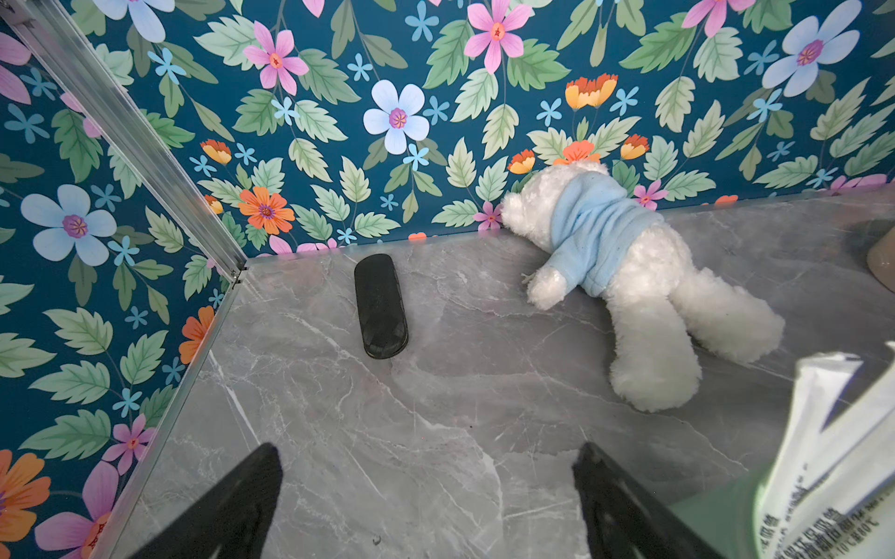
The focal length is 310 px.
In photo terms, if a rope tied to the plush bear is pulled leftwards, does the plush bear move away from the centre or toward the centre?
toward the centre
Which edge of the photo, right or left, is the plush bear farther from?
left
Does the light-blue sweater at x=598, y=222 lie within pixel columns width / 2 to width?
yes
